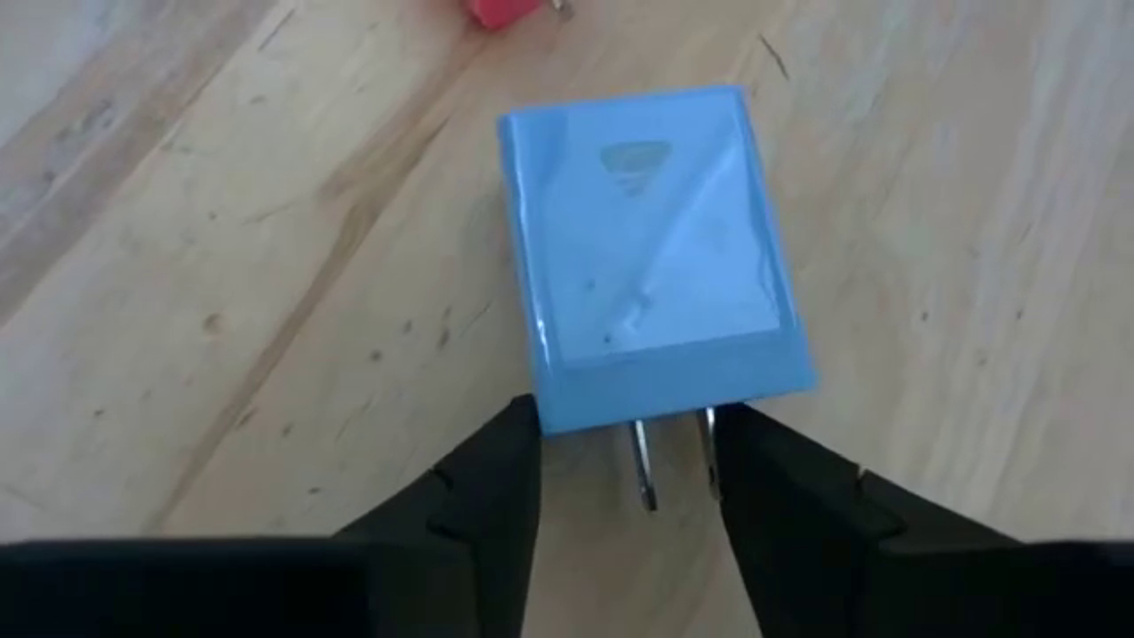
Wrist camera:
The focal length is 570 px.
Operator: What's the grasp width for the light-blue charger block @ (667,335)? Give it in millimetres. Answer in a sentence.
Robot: Measured across, the light-blue charger block @ (667,335) comes to 42 mm.
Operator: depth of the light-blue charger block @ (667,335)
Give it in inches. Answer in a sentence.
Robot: The light-blue charger block @ (667,335) lies at roughly 3.4 in from the camera.
